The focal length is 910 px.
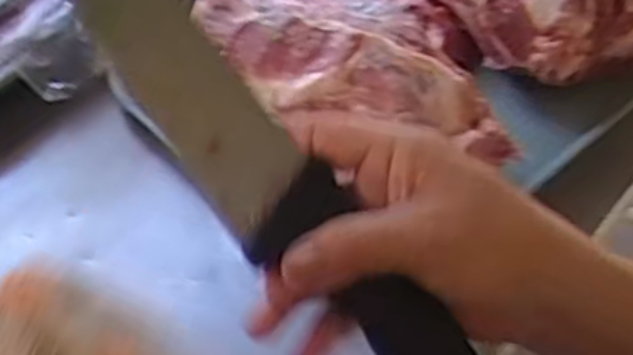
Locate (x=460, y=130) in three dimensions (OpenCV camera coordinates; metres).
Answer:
(0.095, -0.032, 0.611)

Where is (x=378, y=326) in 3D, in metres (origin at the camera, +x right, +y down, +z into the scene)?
(0.025, 0.061, 0.380)

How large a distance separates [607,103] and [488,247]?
39.9cm

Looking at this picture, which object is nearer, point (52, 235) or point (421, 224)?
point (421, 224)

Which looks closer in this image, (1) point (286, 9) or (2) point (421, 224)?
(2) point (421, 224)

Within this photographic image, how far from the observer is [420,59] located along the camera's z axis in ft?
2.028

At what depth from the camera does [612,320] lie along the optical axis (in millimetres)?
363

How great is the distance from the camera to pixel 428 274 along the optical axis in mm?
356

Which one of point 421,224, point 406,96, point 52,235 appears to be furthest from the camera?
point 52,235

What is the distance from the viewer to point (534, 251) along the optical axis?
0.358m

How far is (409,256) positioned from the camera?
13.92 inches

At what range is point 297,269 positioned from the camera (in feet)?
1.180

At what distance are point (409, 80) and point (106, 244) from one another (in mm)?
246

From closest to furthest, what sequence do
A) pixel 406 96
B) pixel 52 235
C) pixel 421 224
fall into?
pixel 421 224, pixel 406 96, pixel 52 235

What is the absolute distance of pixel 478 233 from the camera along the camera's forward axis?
1.168 feet

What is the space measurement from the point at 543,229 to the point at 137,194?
37.6 centimetres

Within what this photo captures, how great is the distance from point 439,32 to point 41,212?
348 mm

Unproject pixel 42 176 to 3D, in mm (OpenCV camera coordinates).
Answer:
(-216, -1, 705)

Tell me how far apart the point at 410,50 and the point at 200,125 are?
0.275 m

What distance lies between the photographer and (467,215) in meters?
0.359

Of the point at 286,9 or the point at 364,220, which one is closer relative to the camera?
the point at 364,220

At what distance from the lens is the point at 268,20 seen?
66.1 centimetres

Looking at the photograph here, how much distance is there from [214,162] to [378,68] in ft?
0.862
